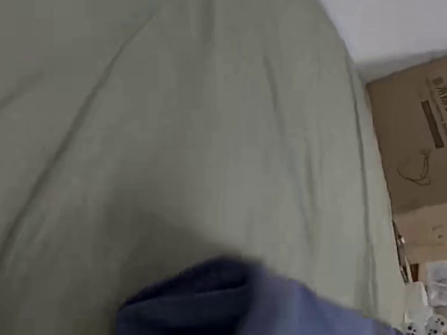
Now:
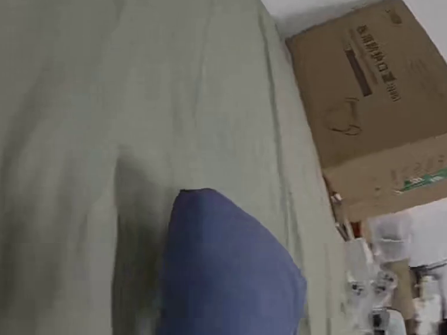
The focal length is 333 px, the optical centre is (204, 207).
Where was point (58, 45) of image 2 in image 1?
[252, 141]
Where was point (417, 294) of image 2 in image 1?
out of view
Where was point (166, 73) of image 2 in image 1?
[305, 152]
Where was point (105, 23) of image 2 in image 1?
[271, 113]
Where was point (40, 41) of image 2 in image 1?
[243, 139]
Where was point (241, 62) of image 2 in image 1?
[342, 124]
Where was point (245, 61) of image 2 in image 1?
[344, 121]
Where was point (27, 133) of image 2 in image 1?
[246, 220]
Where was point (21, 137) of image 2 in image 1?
[244, 223]
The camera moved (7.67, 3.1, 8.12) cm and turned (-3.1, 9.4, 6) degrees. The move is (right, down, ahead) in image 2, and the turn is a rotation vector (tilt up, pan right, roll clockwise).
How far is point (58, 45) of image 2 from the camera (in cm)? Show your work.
Same point in image 1: (252, 141)
Lens distortion: too large to triangulate
Depth by eye ≈ 17.3 cm
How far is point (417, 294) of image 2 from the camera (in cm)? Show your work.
Same point in image 1: out of view, so can't triangulate
Depth by eye ≈ 214.7 cm
